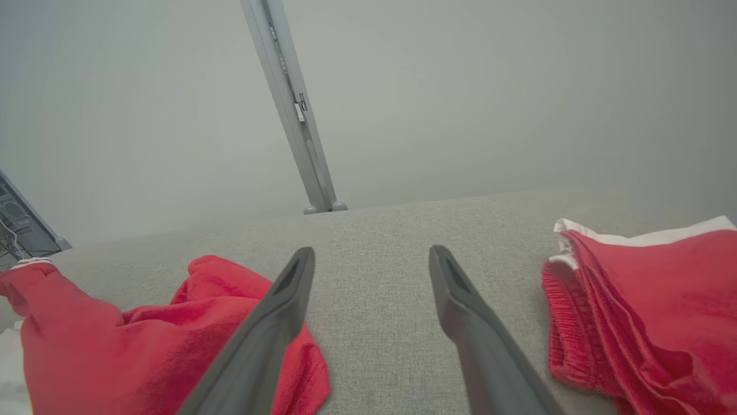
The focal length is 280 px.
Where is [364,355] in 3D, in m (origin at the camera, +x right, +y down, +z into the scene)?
(-0.002, 0.090, 0.205)

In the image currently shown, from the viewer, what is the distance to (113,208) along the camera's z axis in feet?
2.788

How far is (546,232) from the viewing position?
291mm

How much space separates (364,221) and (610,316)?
10.96 inches

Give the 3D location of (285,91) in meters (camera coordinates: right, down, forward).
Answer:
(-0.176, -0.298, 0.603)

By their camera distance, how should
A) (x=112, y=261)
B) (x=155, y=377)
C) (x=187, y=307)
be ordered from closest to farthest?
(x=155, y=377) → (x=187, y=307) → (x=112, y=261)

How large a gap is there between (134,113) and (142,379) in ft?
2.556

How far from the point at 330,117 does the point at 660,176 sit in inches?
28.40

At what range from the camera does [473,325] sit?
0.244 feet

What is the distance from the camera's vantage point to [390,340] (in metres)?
0.212

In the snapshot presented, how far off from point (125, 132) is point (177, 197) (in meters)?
0.196

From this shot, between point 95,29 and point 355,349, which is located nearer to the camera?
point 355,349

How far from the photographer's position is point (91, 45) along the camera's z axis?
589 millimetres

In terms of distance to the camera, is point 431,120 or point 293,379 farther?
point 431,120

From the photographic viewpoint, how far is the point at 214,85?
60.9 cm

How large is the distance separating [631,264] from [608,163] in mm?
543

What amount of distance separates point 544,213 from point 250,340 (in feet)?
1.146

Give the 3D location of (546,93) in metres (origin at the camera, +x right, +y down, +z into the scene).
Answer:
(0.344, -0.264, 0.535)

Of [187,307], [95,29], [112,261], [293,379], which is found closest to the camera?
[293,379]

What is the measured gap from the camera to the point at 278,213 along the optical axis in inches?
30.47

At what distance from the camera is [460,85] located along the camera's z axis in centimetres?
55.0

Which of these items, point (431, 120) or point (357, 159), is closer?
point (431, 120)

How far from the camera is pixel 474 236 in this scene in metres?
0.306
